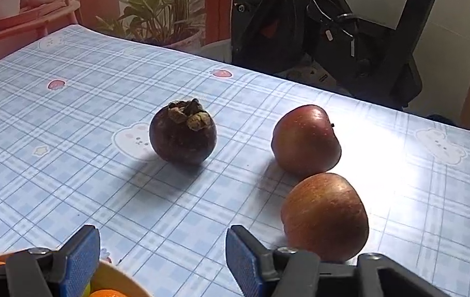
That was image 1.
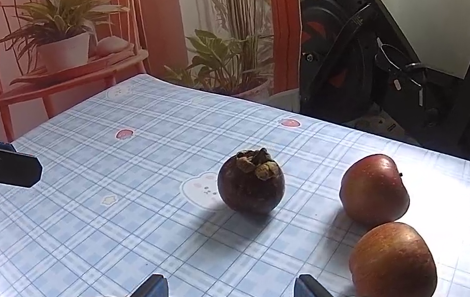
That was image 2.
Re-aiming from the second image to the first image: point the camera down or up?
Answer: down
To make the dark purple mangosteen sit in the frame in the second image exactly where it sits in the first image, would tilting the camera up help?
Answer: no
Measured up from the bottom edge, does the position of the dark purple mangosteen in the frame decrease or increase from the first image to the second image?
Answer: decrease
